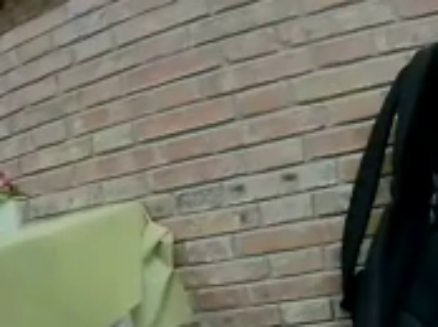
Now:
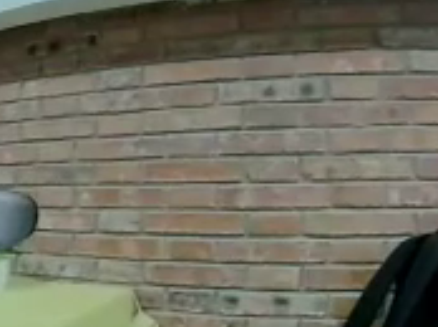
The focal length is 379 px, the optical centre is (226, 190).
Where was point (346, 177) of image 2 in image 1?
[325, 35]
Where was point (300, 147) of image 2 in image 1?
[272, 16]
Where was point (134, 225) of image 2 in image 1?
[127, 138]
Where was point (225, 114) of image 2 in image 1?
[191, 6]
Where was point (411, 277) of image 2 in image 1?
[406, 91]
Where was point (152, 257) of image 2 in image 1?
[151, 165]
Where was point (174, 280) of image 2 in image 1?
[178, 182]
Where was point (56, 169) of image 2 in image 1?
[45, 107]
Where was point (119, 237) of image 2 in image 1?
[116, 154]
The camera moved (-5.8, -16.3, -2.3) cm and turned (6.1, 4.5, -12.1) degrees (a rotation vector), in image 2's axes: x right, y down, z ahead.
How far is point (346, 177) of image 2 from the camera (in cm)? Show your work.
Same point in image 1: (325, 35)
Lens distortion: too large to triangulate
Depth by eye ≈ 78.5 cm
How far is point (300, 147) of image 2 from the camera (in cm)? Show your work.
Same point in image 1: (272, 16)
Lens distortion: too large to triangulate
Depth by eye ≈ 80.6 cm
